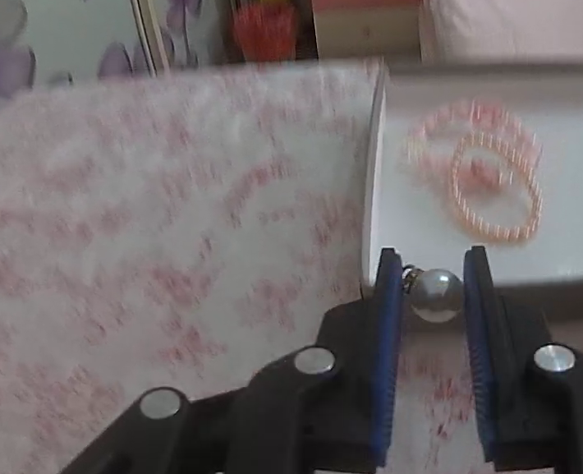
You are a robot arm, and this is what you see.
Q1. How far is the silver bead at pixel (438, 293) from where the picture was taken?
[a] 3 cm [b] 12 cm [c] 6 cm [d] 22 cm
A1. b

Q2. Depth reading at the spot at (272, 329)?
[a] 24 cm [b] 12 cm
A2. a

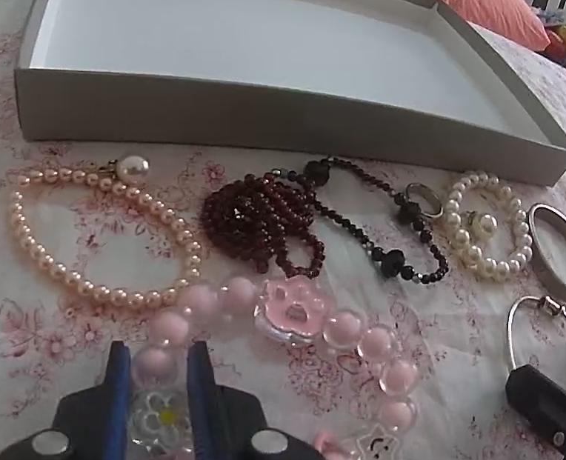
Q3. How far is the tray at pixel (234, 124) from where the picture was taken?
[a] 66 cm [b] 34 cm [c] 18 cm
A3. c

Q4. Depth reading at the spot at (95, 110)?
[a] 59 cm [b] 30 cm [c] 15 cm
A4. c

